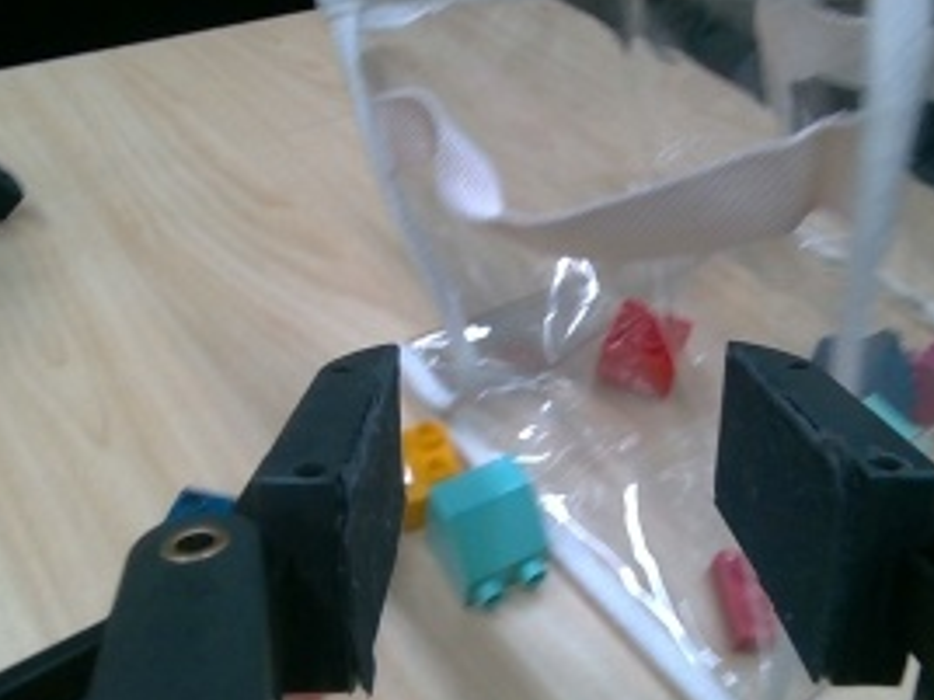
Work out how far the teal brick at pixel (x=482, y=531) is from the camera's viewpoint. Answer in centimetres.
About 23.9 centimetres
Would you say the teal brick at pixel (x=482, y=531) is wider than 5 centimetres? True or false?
False
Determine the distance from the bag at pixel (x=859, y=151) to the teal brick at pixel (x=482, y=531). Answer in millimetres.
About 154 millimetres
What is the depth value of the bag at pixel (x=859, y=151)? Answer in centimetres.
About 14.1 centimetres
